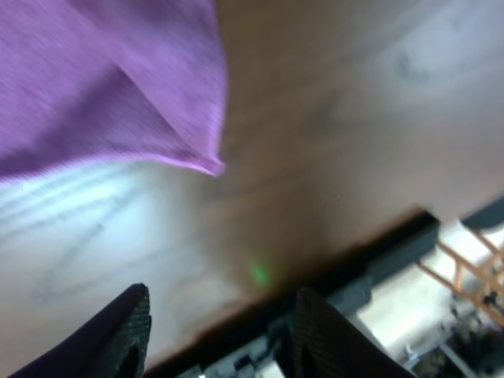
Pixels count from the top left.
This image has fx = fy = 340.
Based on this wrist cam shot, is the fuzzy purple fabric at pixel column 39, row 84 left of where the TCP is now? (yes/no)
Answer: Yes.
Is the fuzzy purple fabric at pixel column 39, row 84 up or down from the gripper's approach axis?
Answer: Up.
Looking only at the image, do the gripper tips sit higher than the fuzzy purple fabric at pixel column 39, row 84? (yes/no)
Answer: No.
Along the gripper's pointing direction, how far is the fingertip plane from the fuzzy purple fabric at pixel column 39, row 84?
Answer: About 10.0 centimetres.
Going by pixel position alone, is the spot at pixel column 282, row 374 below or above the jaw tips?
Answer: Below.
